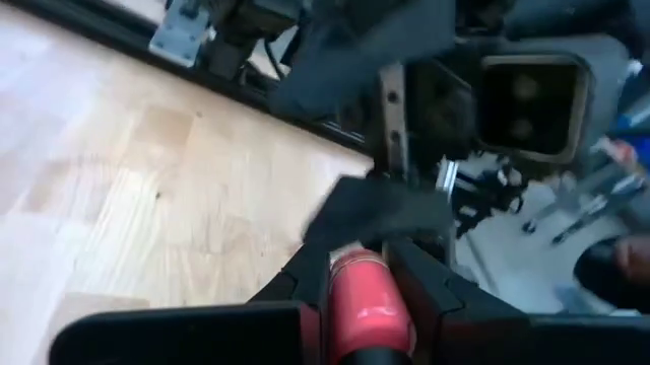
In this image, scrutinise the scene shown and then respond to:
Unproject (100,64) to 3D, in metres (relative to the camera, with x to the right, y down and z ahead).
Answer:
(-0.237, -0.127, 0.339)

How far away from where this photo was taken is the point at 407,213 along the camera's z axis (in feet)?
0.47

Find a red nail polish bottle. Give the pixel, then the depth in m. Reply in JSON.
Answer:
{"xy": [362, 294], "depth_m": 0.070}

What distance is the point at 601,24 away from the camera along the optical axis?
16.1cm

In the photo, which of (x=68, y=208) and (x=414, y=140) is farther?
(x=68, y=208)

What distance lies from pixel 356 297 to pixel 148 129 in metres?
0.32

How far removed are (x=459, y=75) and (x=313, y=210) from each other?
0.24 metres

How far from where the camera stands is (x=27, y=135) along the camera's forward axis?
0.25m

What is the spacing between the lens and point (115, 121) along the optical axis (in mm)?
302

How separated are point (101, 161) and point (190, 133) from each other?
0.308 ft

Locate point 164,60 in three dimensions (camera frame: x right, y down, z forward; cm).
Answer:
(-19.0, -14.7, 38.0)

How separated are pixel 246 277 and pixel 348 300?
218 millimetres

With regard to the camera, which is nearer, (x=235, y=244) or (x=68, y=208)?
(x=68, y=208)

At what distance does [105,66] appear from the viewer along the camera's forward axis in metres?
0.34

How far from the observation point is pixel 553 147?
139 mm

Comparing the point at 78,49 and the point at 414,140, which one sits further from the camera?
the point at 78,49

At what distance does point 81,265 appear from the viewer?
0.21m

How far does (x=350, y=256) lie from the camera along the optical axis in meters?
0.09
